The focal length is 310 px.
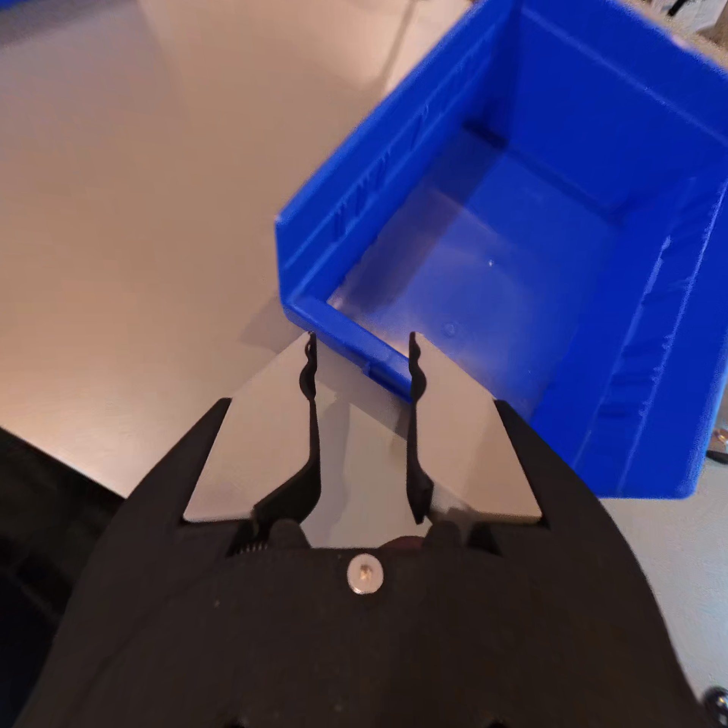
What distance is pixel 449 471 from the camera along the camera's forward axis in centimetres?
7.1

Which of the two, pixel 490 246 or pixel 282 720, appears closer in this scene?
pixel 282 720

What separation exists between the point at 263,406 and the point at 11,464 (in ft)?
1.321

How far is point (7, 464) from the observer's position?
1.008ft

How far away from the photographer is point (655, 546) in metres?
0.228

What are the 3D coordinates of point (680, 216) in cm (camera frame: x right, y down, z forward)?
(24.5, -11.4, 23.6)

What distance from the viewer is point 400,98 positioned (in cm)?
15.8

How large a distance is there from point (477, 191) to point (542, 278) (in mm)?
98

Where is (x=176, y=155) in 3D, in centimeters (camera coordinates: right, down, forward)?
(-15.1, -16.9, 24.7)

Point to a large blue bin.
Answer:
[346,342]

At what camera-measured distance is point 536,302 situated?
26.1 cm

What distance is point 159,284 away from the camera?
222 millimetres

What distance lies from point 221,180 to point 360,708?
0.307 meters

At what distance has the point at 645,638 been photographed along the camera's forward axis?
46 millimetres

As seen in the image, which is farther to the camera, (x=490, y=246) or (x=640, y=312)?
(x=490, y=246)

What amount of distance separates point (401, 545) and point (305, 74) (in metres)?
0.405

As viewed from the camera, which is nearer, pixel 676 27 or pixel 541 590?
pixel 541 590

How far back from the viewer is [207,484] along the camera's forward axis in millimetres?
68
